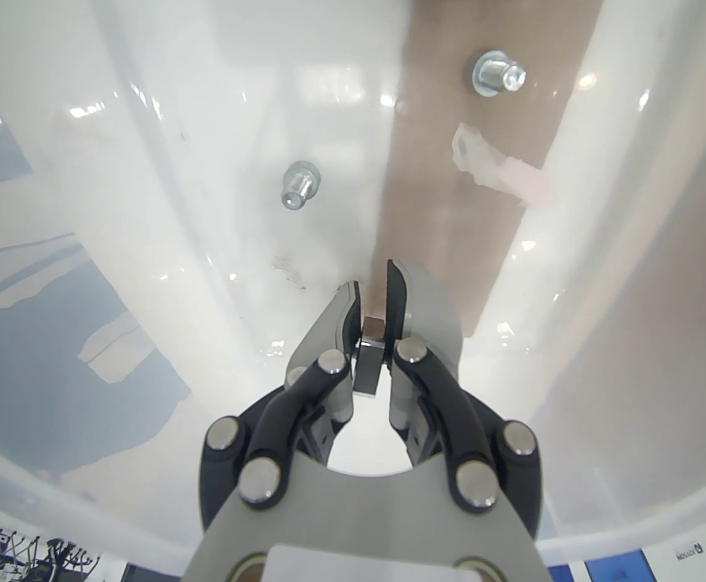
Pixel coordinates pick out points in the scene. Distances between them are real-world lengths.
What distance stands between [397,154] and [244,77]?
0.057m

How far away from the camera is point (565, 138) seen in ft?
0.338

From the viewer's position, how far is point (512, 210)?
12.2 centimetres

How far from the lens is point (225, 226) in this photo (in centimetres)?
12.5

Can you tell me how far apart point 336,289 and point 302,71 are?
91 millimetres

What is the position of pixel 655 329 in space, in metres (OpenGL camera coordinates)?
(0.151, -0.020, -0.135)

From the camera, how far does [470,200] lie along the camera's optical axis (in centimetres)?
11.9

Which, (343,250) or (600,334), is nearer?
(343,250)

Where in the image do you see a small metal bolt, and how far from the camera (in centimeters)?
[299,184], 10.4 centimeters

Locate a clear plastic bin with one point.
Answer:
[146, 172]

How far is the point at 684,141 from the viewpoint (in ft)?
0.333

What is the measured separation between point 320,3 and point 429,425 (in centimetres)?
12.1

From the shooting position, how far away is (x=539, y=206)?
0.121 meters

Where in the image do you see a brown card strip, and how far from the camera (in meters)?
(454, 172), 0.111 meters

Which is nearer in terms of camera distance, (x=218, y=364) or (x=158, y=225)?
(x=158, y=225)

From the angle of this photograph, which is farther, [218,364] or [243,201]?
[218,364]

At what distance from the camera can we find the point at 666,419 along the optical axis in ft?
0.388

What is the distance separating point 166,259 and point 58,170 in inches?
1.97

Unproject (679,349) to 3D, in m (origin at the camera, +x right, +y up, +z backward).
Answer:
(0.148, -0.027, -0.120)

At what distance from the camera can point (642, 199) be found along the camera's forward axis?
11.8 cm
